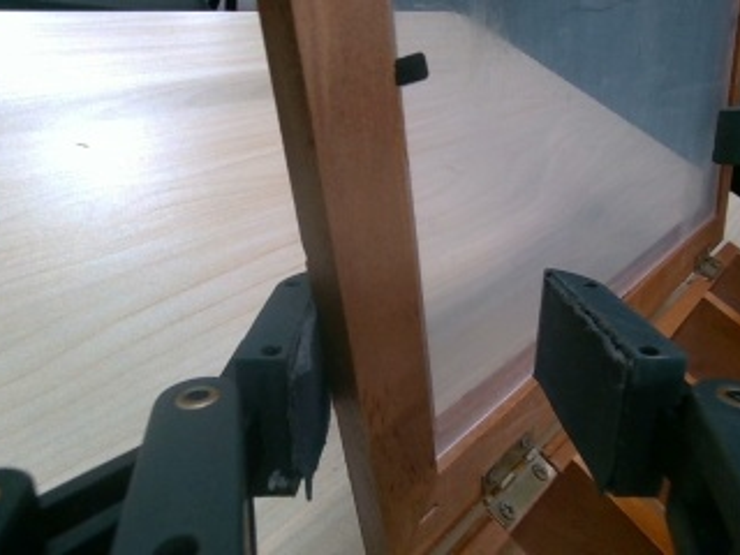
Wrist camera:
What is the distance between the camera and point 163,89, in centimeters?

29.5 centimeters

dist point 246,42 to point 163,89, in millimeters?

98 millimeters

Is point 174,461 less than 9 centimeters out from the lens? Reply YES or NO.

YES

